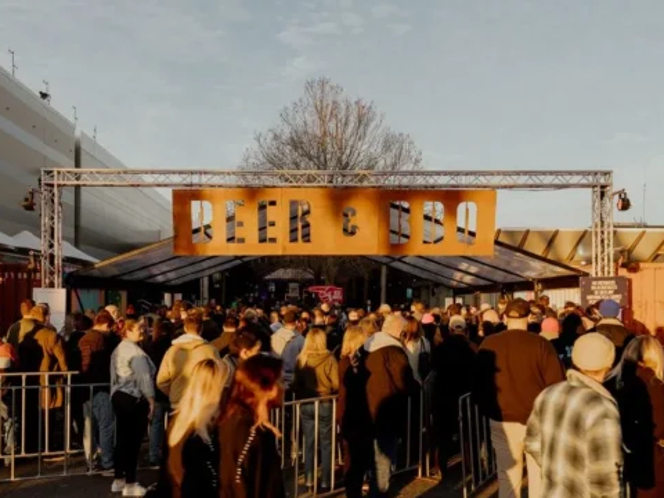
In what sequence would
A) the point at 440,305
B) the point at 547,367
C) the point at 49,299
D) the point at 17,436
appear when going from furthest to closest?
the point at 440,305
the point at 49,299
the point at 17,436
the point at 547,367

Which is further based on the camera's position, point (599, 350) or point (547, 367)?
point (547, 367)

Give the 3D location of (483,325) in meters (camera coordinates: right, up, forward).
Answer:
(2.29, -1.17, 11.90)

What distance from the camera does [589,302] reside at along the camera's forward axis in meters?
16.5

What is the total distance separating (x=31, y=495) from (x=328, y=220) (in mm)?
12033

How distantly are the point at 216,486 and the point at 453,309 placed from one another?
1284cm

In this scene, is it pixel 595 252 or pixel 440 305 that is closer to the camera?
pixel 595 252

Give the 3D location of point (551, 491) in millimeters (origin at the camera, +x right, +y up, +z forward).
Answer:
(1077, -1195, 3849)

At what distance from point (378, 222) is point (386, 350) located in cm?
1213

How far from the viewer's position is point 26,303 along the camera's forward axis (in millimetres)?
9381

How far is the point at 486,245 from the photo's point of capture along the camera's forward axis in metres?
18.7

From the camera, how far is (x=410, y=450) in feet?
28.9

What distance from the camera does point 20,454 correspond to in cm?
878

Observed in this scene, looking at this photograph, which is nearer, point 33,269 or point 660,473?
point 660,473

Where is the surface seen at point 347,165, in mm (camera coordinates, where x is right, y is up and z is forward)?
(753, 4049, 38161)

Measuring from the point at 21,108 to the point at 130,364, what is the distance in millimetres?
33869

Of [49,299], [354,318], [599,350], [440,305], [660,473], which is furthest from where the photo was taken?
[440,305]

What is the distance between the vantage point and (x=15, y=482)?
7.90m

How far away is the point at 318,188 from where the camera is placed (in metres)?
18.3

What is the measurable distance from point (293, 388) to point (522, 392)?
9.80ft

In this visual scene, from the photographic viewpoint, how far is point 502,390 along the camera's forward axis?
5.82 m

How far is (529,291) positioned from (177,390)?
20.5 meters

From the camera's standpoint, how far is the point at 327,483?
790cm
